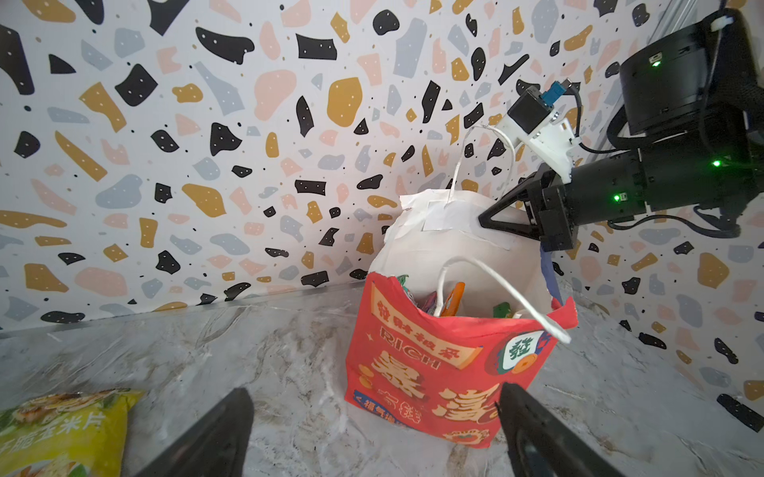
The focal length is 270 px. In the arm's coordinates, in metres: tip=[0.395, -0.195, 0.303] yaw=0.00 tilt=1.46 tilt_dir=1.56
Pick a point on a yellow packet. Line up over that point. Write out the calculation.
Yellow packet: at (61, 434)
Spot straight below the gripper: below the image
Offset right in the image ≈ -0.295 m
Offset up in the image ≈ 0.079 m
Image right, in the arm's axes = (cos(yaw), sin(yaw)) = (cos(0.00), sin(0.00)) = (1.000, 0.000)
Image up, in the arm's axes = (-sin(yaw), cos(yaw)) = (0.000, 1.000)
Move = offset right · image right + offset up · image up = -0.295 · (1.000, 0.000) + 0.079 · (0.000, 1.000) = (-0.295, 0.079) m
New position = tip + move = (0.395, -0.195) + (-0.295, 0.079) = (0.100, -0.116) m
Distance to move = √((-0.295)² + 0.079²) = 0.305 m
Already lined up (within 0.02 m)? 0.305 ≥ 0.02, so no
